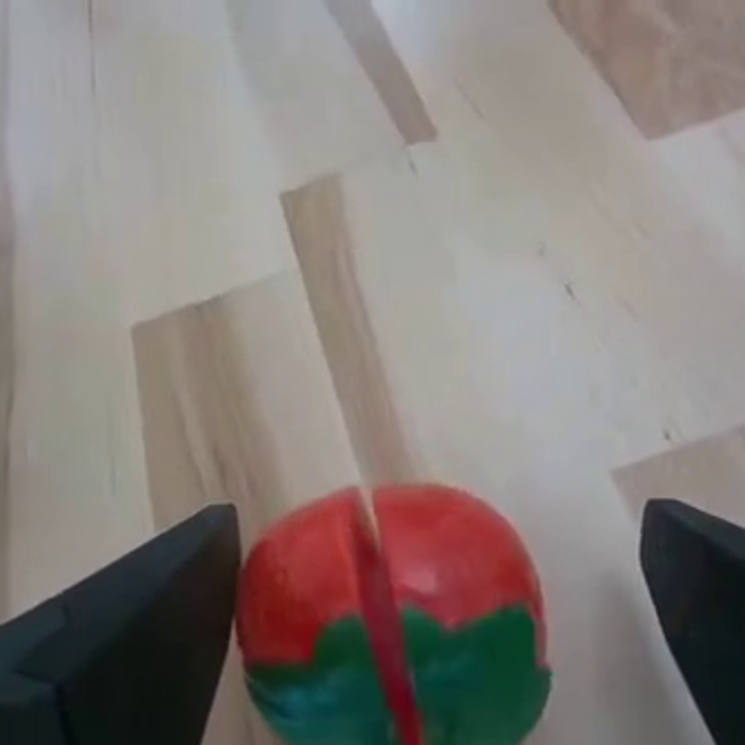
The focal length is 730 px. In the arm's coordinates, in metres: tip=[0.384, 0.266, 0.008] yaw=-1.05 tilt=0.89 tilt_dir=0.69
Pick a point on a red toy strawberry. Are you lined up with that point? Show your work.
Red toy strawberry: pixel (394, 630)
Spot straight below the gripper: (444, 526)
Error right in the image ≈ -0.005 m
Error up in the image ≈ -0.018 m
Image right, in the arm's axes = (cos(yaw), sin(yaw)) = (cos(-1.05), sin(-1.05)) = (0.498, -0.867)
Image up, in the arm's axes = (-sin(yaw), cos(yaw)) = (0.867, 0.498)
Move = error right × image right + error up × image up = -0.005 × (0.498, -0.867) + (-0.018) × (0.867, 0.498) = (-0.018, -0.005) m
New position = tip + move = (0.384, 0.266) + (-0.018, -0.005) = (0.366, 0.261) m
Distance to move = √((-0.018)² + (-0.005)²) = 0.019 m
Lined up (within 0.02 m)? 0.019 < 0.02, so yes
